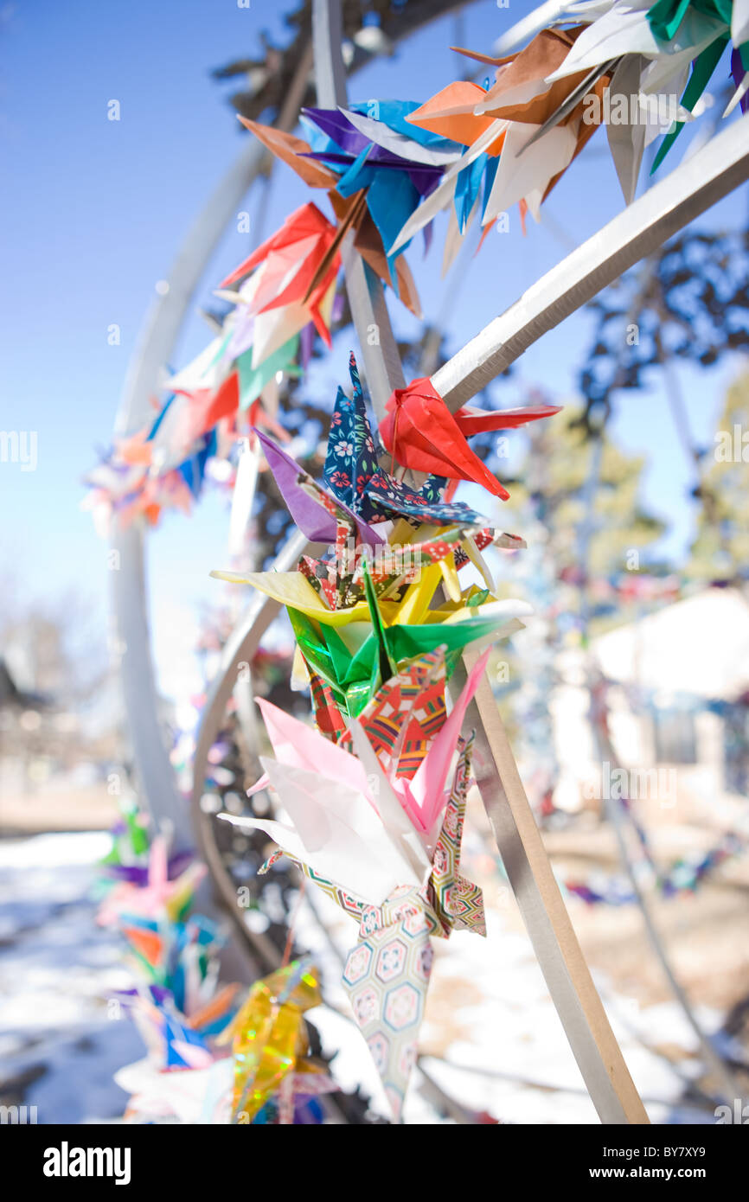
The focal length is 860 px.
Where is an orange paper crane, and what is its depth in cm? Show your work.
Location: (516, 98)
Opposite edges: (410, 122), (610, 73)
Apparent span = sqrt((610 - 410)**2 + (122 - 73)**2) = 206 px
Actual span ~ 7.0 cm
Depth = focal length * actual span / apparent span = 860 * 7.0 / 206 = 29.2 cm
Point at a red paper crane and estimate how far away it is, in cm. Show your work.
Location: (447, 433)
Opposite edges: (380, 425), (558, 412)
Apparent span = sqrt((558 - 380)**2 + (425 - 412)**2) = 178 px
Actual span ~ 6.3 cm
Depth = focal length * actual span / apparent span = 860 * 6.3 / 178 = 30.4 cm
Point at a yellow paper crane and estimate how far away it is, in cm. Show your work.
Location: (276, 1044)
Opposite edges: (252, 1122), (292, 961)
Apparent span = sqrt((292 - 252)**2 + (1122 - 961)**2) = 166 px
Actual span ~ 9.4 cm
Depth = focal length * actual span / apparent span = 860 * 9.4 / 166 = 48.7 cm
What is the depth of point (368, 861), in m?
0.262
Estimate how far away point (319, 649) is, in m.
0.291
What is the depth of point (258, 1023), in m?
0.492
